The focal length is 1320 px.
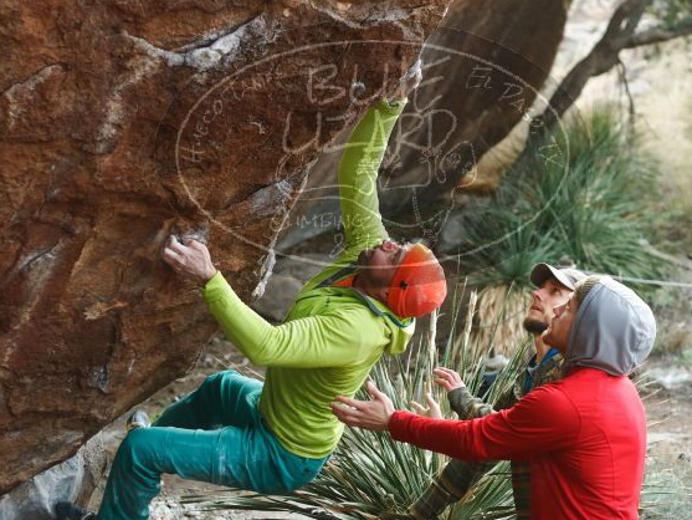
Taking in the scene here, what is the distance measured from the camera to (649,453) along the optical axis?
774cm

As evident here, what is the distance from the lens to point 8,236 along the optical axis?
3.92 meters

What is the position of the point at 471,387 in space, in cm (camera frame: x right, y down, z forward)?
(57, 58, 596)

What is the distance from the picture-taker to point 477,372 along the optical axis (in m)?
6.14

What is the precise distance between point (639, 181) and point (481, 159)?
219 cm

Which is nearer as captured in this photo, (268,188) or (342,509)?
(268,188)

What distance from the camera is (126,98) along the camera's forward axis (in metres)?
3.79

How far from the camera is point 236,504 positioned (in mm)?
5488

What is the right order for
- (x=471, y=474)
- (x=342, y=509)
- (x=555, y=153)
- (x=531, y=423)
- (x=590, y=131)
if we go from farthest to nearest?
1. (x=590, y=131)
2. (x=555, y=153)
3. (x=342, y=509)
4. (x=471, y=474)
5. (x=531, y=423)

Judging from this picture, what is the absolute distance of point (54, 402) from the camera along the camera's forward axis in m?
4.43

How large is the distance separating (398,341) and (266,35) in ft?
3.66

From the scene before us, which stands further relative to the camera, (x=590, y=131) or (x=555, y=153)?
(x=590, y=131)

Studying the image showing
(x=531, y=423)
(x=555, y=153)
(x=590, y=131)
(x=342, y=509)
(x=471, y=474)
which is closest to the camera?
(x=531, y=423)

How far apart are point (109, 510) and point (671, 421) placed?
5893 mm

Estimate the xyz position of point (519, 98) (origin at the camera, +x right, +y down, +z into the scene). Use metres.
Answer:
(0.96, -0.88, 7.22)

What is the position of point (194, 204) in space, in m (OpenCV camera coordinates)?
(-0.47, -0.17, 4.12)

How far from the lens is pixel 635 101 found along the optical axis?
58.2 feet

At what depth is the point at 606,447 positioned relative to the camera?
370 cm

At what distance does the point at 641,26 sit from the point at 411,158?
13.3 metres

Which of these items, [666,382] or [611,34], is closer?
[666,382]

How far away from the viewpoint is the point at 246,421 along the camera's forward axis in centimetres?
460

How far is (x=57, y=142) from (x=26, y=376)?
91 centimetres

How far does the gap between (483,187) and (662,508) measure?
5392 mm
